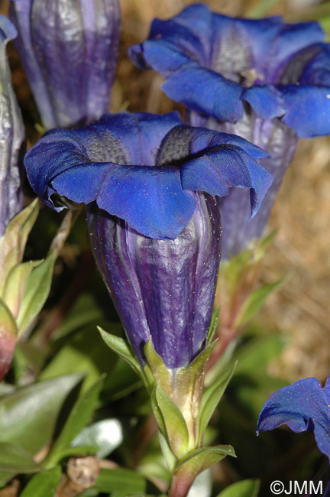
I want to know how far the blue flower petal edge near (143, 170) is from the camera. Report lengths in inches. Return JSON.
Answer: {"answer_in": 6.3}
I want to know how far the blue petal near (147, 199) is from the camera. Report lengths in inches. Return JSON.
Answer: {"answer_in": 6.1}
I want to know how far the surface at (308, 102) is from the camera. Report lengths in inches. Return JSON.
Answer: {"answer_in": 7.3}
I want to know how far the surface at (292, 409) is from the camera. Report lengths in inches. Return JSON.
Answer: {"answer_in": 6.2}
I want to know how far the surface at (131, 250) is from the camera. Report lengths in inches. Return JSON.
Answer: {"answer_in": 6.6}
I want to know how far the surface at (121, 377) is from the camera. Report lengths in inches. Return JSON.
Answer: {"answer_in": 8.3}
